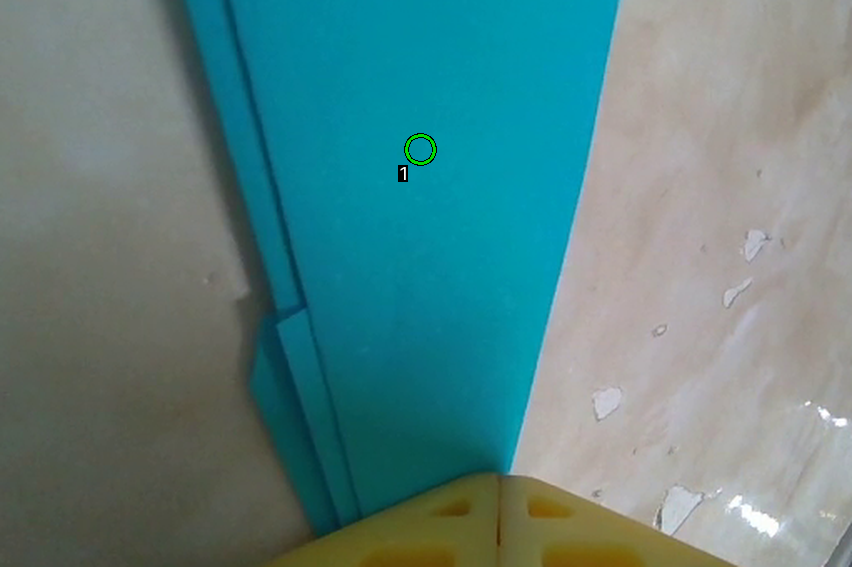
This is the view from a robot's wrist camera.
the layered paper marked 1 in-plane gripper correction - left by 1 centimeter / up by 5 centimeters
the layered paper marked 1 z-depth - 7 centimeters
